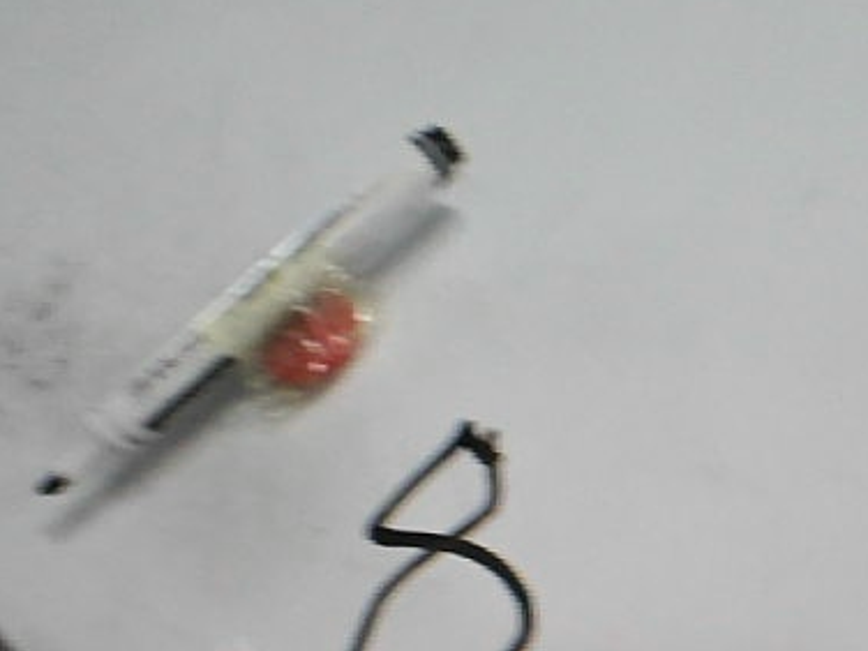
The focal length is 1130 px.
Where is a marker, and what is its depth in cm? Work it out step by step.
Location: (358, 236)
Endpoints: (37, 492), (457, 149)
Apparent size = sqrt((457 - 37)^2 + (492 - 149)^2) = 542 px
Physical size: about 14.7 cm
Depth = focal length * physical size / apparent size = 1130 * 14.7 / 542 = 30.6 cm
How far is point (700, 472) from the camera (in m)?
0.26
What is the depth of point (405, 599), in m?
0.27
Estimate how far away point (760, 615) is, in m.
0.24
